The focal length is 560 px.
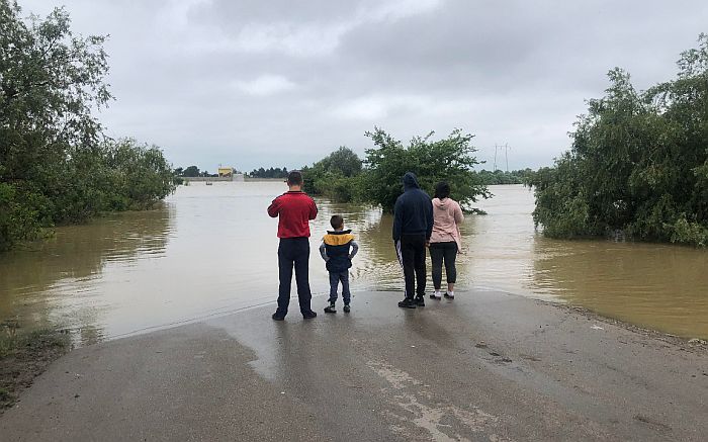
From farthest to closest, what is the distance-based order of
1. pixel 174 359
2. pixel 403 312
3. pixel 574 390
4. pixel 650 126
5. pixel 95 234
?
pixel 95 234
pixel 650 126
pixel 403 312
pixel 174 359
pixel 574 390

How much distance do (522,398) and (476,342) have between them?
162 cm

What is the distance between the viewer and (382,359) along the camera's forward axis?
5.42m

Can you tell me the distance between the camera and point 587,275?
41.2 feet

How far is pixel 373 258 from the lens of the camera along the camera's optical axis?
1565cm

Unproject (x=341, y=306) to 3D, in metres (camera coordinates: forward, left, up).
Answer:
(8.02, 0.18, -1.23)

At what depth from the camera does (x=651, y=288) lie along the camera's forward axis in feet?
35.2

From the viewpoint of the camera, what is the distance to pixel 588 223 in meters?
20.9

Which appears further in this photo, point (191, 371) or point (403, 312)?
point (403, 312)

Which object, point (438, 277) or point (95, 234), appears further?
point (95, 234)

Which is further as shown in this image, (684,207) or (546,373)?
(684,207)

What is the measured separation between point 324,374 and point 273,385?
49cm

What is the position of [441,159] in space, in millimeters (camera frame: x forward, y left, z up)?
(30703, -4788, 3376)

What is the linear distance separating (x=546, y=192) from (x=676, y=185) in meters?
4.83

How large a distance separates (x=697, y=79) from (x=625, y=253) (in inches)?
257

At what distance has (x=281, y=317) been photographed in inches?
286

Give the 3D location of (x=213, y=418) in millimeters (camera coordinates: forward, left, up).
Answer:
(4062, 1014, -1428)

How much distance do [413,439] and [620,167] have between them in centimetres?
1898

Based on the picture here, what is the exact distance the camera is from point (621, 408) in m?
4.21

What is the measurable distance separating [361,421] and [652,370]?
2869 millimetres

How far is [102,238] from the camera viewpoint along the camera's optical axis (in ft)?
78.0

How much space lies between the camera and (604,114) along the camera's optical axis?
20.1 metres

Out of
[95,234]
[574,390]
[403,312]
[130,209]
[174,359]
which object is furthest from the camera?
[130,209]
